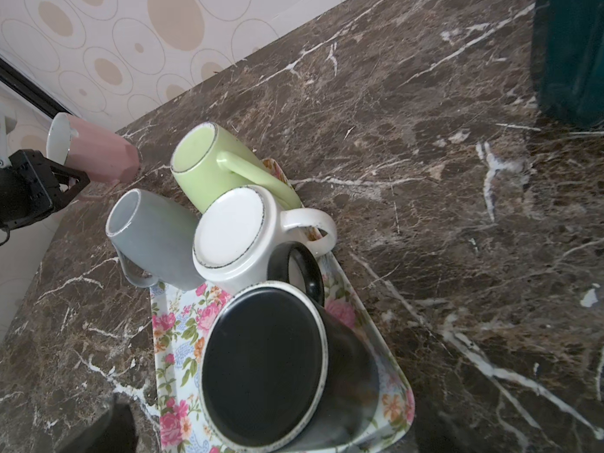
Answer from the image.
Along the tool axis, the floral tray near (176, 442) sits beyond the tool tip by 4.0 inches.
In the gripper frame, the vertical correction needed to align with the floral tray is 7.0 inches down.
The sideways correction needed to align the end effector with the black mug is 0.2 inches left.
Relative to my fingers, the floral tray is on my left.
